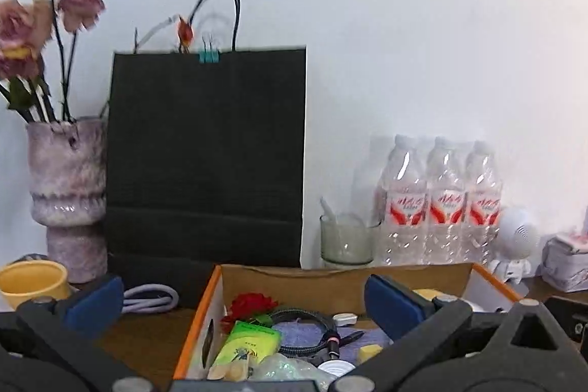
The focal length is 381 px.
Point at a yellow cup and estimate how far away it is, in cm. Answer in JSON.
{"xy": [31, 281], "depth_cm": 39.5}
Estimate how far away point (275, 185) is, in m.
0.448
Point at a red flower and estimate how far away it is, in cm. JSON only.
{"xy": [250, 304], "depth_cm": 40.7}
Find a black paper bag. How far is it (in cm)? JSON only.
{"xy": [207, 159], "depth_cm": 46.0}
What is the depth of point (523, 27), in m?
0.460
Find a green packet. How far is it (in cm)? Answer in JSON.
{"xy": [247, 344], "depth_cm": 34.4}
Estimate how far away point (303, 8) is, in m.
0.512
